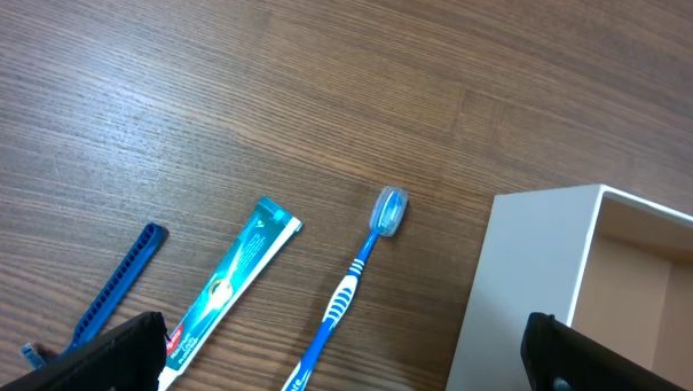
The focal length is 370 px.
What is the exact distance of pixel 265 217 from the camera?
0.855 feet

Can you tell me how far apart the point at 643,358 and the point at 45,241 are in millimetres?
473

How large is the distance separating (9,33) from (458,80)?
320 mm

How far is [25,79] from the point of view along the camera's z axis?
0.245 m

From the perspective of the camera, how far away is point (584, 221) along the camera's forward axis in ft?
0.661

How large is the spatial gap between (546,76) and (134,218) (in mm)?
344

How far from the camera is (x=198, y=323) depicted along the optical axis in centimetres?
23.8

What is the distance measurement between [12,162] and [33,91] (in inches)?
1.93

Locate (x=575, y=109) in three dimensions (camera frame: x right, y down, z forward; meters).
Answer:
(0.199, -0.075, 0.321)

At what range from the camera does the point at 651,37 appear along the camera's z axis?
342 millimetres

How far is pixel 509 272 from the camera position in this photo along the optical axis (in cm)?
25.2

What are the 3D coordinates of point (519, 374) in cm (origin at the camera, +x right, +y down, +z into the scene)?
(10.0, 10.4, 21.3)

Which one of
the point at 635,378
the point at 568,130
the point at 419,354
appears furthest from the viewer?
the point at 568,130

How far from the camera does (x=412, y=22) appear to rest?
299mm

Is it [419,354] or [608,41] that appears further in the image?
[608,41]

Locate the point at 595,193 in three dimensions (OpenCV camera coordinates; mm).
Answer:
(136, -1, 202)

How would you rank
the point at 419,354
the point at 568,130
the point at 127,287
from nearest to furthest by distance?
the point at 127,287 < the point at 419,354 < the point at 568,130

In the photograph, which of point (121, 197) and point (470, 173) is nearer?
point (121, 197)

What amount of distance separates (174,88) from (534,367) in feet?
0.877

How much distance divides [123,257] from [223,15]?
0.185 meters

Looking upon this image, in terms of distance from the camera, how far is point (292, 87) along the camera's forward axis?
0.277m

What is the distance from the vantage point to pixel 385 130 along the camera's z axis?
0.946 feet

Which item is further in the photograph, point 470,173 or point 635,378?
point 470,173
